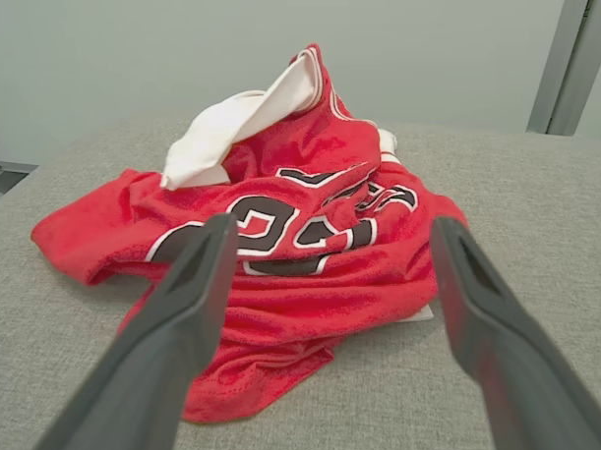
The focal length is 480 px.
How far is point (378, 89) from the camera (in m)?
0.754
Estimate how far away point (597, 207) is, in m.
0.332
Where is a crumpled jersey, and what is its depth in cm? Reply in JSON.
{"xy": [279, 258], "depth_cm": 22.1}
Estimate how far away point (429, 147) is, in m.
0.410
